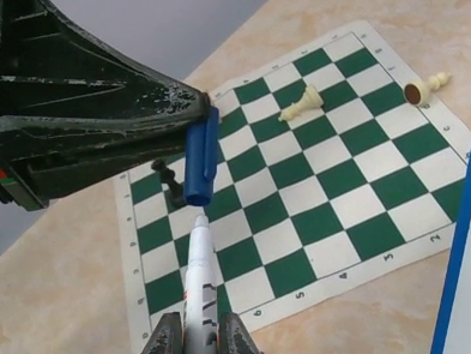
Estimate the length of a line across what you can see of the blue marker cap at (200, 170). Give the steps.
Actual size ≈ 3.4 cm
Edge pixels: (198, 206), (203, 121)
Size in the image = √((203 - 198)² + (206 - 121)²) = 85 px
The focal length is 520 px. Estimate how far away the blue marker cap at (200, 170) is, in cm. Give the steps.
Depth = focal length · actual size / size in the image = 520 · 3.4 / 85 = 20.8 cm
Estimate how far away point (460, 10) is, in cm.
53.8
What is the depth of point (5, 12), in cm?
21.1
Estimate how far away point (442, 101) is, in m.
0.474
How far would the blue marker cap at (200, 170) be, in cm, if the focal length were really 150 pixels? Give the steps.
Depth = focal length · actual size / size in the image = 150 · 3.4 / 85 = 6.0 cm
